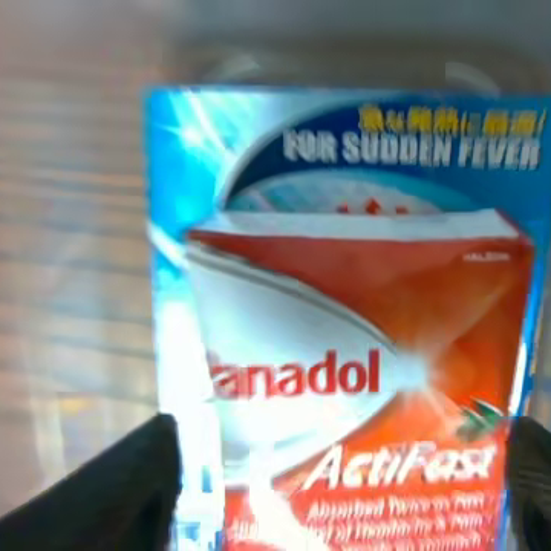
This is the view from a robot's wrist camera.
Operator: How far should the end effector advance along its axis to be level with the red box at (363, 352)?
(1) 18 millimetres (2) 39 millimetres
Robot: (1)
